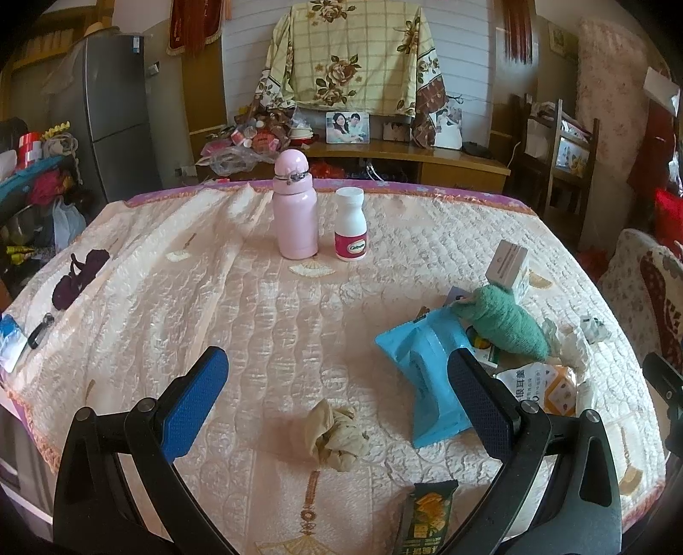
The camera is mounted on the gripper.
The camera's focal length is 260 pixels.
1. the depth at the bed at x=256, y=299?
about 33.6cm
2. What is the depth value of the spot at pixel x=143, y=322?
about 29.7cm
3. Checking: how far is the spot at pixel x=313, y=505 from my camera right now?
about 15.1cm
